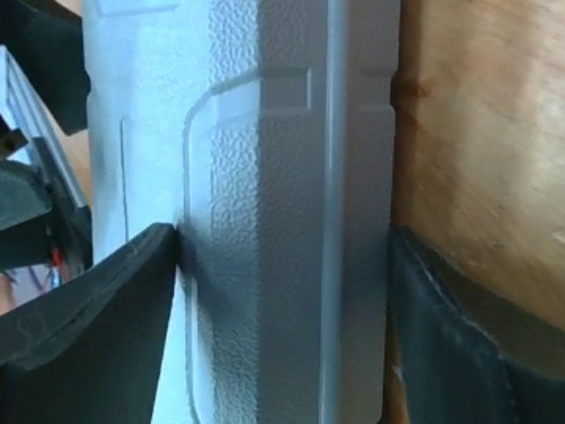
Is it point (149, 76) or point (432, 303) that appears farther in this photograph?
point (149, 76)

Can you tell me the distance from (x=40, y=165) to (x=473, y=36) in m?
0.48

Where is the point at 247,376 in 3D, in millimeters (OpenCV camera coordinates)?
(-7, 35, 136)

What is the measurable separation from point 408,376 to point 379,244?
3.0 centimetres

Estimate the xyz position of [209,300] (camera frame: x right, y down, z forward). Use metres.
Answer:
(-0.016, 0.020, 0.140)

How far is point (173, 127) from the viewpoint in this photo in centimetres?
14.4

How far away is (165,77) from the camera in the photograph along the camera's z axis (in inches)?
5.71

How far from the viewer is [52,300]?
0.326ft

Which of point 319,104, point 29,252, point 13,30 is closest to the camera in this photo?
point 319,104

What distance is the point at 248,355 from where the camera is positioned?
0.14 metres

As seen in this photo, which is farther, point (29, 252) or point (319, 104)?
point (29, 252)

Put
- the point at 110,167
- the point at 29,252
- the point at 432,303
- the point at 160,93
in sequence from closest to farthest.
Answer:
the point at 432,303 < the point at 160,93 < the point at 110,167 < the point at 29,252

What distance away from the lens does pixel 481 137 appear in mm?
125

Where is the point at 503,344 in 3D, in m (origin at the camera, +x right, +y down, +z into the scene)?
(0.029, 0.017, 0.079)

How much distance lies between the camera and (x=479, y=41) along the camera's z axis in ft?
0.40

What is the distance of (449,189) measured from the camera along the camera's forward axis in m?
0.14

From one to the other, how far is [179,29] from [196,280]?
0.187ft

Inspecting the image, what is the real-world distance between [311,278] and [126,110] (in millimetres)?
76

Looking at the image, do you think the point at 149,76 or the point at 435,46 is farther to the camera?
the point at 149,76

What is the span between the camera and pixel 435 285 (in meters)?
0.11

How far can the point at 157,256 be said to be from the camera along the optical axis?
0.420 ft

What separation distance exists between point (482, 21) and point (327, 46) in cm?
3.2

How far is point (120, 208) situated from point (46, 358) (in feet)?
0.38
